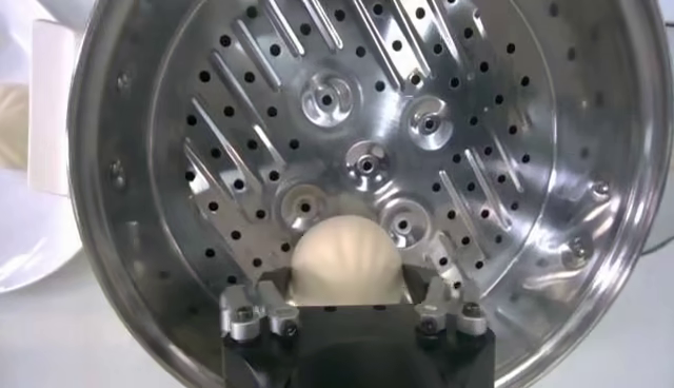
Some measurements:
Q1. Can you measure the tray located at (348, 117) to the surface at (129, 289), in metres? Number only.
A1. 0.161

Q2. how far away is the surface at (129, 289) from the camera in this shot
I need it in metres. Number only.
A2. 0.173

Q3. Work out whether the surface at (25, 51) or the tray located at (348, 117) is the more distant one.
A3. surface at (25, 51)

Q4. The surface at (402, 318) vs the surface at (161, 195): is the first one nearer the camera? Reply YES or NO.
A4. YES

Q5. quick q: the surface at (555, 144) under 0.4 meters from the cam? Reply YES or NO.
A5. YES

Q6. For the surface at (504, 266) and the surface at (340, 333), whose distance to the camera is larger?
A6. surface at (504, 266)

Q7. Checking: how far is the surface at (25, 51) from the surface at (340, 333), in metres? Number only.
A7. 0.378

